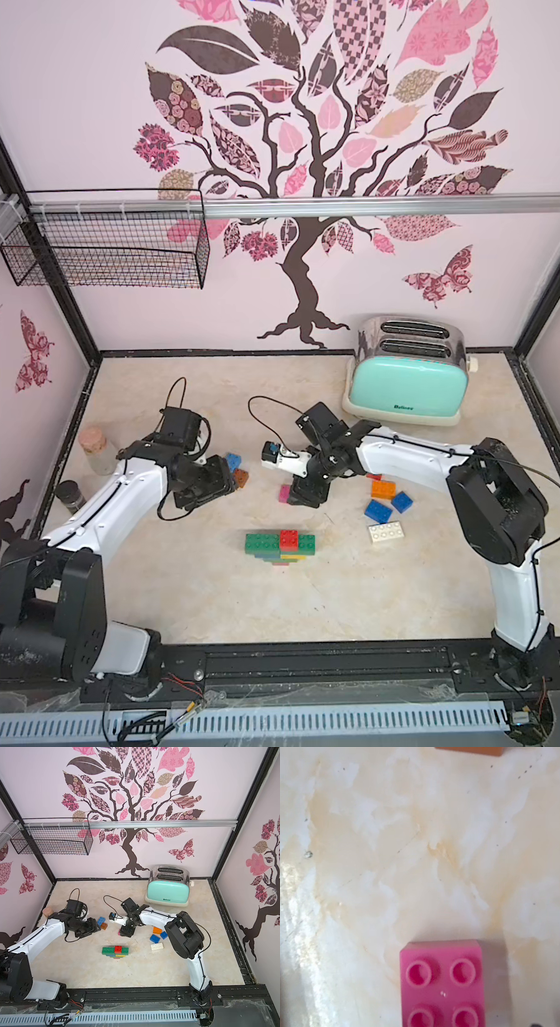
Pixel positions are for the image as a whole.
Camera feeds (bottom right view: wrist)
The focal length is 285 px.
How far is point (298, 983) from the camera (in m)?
0.13
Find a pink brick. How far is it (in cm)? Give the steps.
Position in the image: (442, 990)
Opposite edges: (400, 992), (483, 988)
Apparent size = √((483 − 400)² + (992 − 988)²) = 83 px
Real size ≈ 3.2 cm
Depth = focal length × real size / apparent size = 285 × 3.2 / 83 = 11.0 cm
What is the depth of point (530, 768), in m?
0.13
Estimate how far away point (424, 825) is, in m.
0.13
